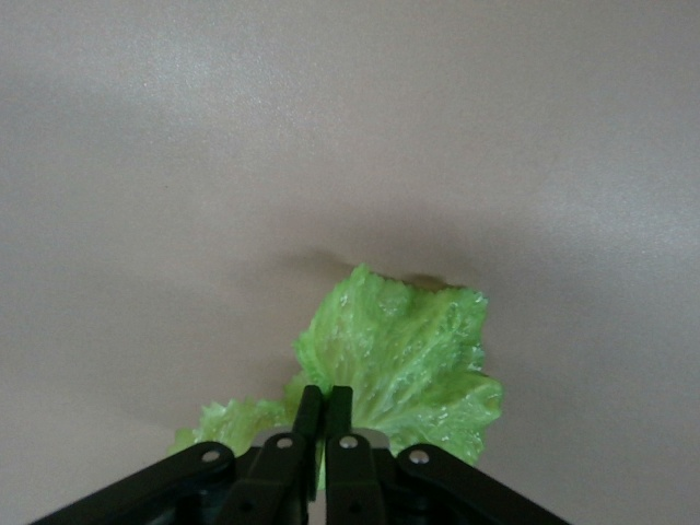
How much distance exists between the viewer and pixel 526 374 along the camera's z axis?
0.21 metres

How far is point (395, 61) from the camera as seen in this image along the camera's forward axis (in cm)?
18.2

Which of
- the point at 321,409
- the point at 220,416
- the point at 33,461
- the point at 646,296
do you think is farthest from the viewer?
the point at 33,461

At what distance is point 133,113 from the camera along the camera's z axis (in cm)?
18.8

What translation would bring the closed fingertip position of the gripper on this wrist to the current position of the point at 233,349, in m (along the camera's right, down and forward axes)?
(-0.049, -0.021, 0.047)

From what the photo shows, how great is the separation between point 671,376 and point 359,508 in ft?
0.67

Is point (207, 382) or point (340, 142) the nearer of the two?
point (340, 142)

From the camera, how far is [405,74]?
0.603 ft

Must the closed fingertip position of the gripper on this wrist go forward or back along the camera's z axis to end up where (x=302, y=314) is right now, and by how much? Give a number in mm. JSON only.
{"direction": "forward", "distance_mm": 43}

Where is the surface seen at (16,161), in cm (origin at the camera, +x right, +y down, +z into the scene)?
(-15.4, -4.9, 19.2)

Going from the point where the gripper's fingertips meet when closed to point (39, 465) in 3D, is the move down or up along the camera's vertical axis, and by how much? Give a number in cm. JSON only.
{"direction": "down", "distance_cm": 4.5}

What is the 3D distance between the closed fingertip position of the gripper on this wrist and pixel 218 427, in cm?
4.7

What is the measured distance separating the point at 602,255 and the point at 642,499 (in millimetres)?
141

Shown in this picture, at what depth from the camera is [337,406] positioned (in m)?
0.14

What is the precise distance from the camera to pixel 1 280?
0.20 m

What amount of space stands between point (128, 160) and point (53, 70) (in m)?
0.05

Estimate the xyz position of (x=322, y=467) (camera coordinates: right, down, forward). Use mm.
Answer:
(-10, 67, 140)

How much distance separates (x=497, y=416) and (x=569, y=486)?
10.1 cm

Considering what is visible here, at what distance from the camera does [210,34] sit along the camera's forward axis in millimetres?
181

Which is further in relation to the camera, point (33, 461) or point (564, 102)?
point (33, 461)

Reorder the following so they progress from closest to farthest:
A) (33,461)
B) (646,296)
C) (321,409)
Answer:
1. (321,409)
2. (646,296)
3. (33,461)

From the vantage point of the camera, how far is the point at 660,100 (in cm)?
18.5

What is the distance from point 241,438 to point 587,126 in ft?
0.63

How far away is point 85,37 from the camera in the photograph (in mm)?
181

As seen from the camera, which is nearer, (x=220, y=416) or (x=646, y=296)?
(x=220, y=416)

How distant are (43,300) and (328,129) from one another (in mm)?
163

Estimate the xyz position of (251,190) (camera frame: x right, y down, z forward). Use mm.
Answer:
(-47, -35, 195)
